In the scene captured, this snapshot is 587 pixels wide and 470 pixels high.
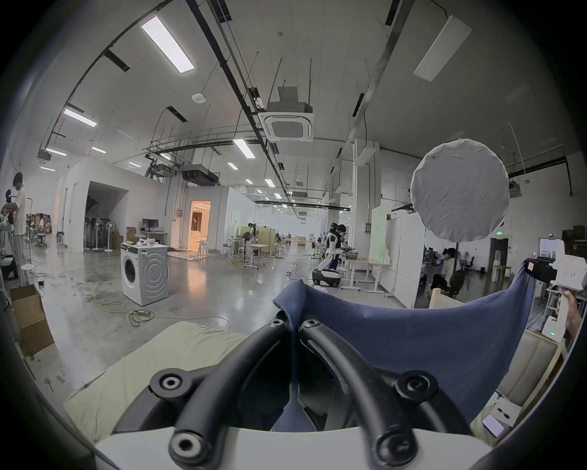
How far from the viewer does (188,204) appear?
676.8cm

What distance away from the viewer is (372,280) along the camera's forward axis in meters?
4.69

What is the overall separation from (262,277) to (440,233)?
4123 millimetres

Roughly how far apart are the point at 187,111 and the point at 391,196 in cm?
833.4

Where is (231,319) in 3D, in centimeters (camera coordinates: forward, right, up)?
(206.3, -82.9, -111.7)

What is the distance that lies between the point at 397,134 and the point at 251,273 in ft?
22.59

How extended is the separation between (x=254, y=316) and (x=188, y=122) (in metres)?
7.00

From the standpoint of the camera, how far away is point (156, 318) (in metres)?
1.54

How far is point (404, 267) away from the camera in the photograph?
2.92 metres

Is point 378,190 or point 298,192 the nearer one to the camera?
point 378,190

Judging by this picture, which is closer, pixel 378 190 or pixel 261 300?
pixel 261 300

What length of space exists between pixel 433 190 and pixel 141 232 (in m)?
8.11

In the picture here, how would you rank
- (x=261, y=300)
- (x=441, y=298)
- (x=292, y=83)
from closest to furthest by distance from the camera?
(x=441, y=298) → (x=261, y=300) → (x=292, y=83)

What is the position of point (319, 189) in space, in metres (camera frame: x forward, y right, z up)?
(8.013, 1.241, 2.209)

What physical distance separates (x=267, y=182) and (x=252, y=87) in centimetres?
425.5

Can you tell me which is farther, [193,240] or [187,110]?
[193,240]

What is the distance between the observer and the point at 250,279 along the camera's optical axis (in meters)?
4.22

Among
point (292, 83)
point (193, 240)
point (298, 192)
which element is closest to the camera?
point (292, 83)

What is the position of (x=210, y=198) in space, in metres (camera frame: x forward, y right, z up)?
(6.849, -3.565, 1.622)

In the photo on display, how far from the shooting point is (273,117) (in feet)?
8.72

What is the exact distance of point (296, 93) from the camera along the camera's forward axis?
3847 mm

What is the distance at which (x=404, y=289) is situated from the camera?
9.184 feet

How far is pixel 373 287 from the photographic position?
13.367 ft
